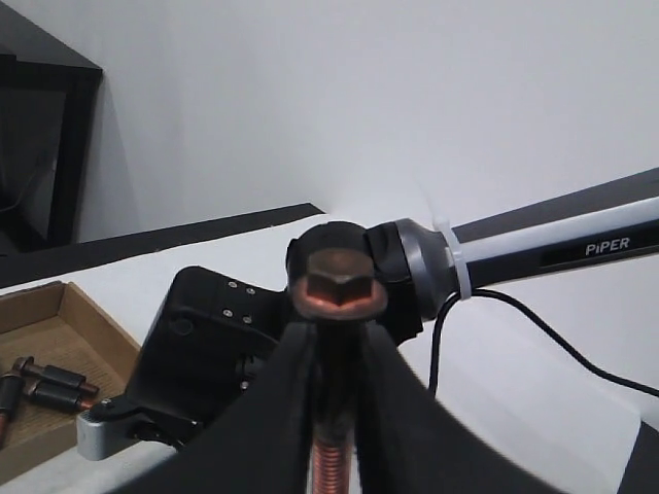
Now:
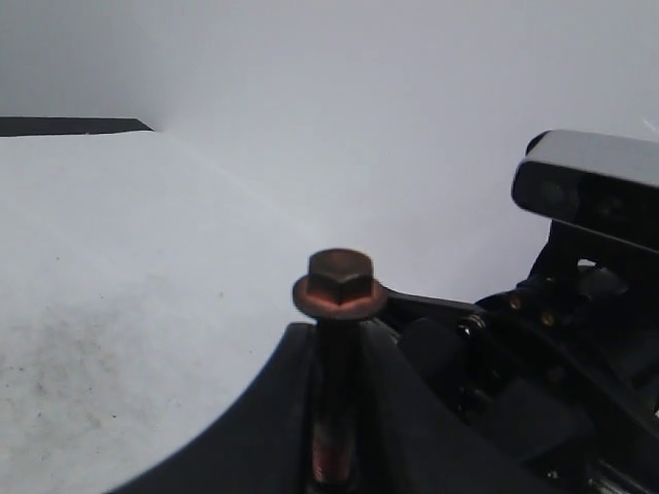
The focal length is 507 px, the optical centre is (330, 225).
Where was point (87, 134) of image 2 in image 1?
[270, 226]
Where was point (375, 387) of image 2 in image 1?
on the gripper
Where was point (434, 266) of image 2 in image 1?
[612, 348]
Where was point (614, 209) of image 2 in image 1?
out of view
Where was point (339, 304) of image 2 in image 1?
moved
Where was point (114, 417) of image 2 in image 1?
out of view
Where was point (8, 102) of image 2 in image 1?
[210, 192]
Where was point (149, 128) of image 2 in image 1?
[321, 211]
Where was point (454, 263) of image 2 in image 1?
[637, 347]
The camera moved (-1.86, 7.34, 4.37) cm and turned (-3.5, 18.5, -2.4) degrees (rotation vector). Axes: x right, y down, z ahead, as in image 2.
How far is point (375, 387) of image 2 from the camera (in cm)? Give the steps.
Same point in image 1: it moves with the camera, so can't triangulate
Depth ≈ 8.7 cm
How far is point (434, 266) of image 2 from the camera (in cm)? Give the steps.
Same point in image 1: (612, 348)
Lens distortion: small
Without the rotation = (612, 348) rotated by (3.5, -18.5, 2.4) degrees = (419, 311)
Shift in y = 311 − 266 = 45 px
Pixels from centre = 311 − 225 = 86 px
Depth = (focal length × move down − pixels from centre × move ahead) ÷ shift = (507 × 7.34 − 86 × 4.37) ÷ 45 = (3721.38 − 375.82) ÷ 45 = 3345.56 ÷ 45 = 74.3 cm
